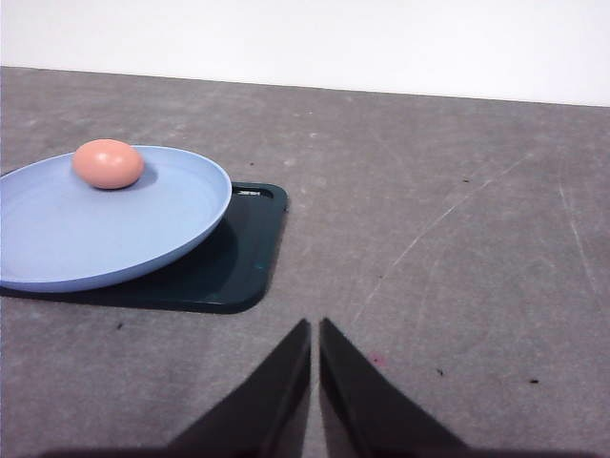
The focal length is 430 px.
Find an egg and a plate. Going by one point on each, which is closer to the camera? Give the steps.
Egg: at (107, 162), depth: about 36.6 cm
Plate: at (72, 236), depth: about 33.2 cm
Compare the depths: 33.2 < 36.6
Closer: plate
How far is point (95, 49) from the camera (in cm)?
71.4
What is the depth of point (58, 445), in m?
0.207
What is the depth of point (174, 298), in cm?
28.3
